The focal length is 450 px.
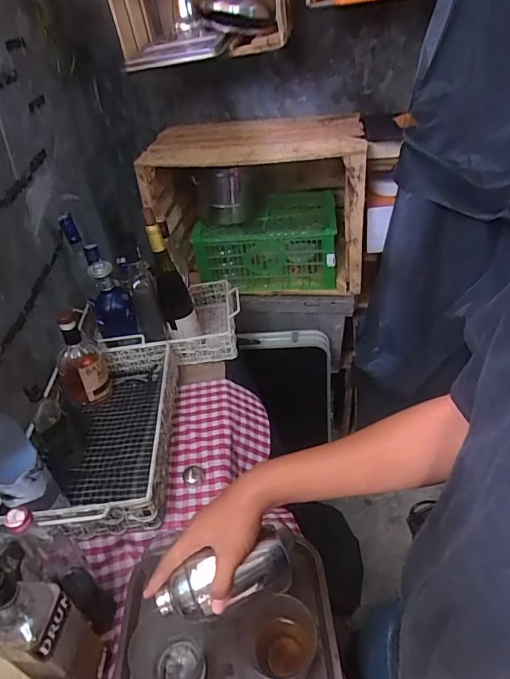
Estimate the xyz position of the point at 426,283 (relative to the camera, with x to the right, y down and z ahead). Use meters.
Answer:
(0.470, -0.153, 1.219)

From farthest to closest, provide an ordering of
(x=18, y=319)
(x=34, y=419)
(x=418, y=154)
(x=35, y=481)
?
1. (x=418, y=154)
2. (x=18, y=319)
3. (x=34, y=419)
4. (x=35, y=481)

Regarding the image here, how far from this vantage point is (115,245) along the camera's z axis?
1.633 m

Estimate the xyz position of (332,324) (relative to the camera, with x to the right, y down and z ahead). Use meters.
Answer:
(0.239, -0.046, 1.366)

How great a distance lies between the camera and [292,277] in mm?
1343

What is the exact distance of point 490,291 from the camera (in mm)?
1226

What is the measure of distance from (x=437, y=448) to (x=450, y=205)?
2.693 feet

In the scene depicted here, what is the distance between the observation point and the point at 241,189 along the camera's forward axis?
50.14 inches

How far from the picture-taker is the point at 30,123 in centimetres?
104.7

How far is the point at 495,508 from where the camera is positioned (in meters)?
0.267

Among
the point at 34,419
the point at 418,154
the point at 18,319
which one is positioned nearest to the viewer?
the point at 34,419

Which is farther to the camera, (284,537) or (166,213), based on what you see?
(166,213)

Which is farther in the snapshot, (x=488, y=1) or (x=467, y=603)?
(x=488, y=1)

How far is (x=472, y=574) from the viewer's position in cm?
28.5

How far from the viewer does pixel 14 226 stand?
896 millimetres

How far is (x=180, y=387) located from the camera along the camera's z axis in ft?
3.233

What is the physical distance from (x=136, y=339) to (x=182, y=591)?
2.031ft

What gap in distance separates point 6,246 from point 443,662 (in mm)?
913

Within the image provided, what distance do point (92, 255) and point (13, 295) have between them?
0.201m

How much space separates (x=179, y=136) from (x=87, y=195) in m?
0.353

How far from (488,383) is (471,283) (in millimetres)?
1038

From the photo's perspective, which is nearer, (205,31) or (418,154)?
(418,154)

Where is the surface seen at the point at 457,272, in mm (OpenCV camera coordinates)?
(555, -185, 1219)
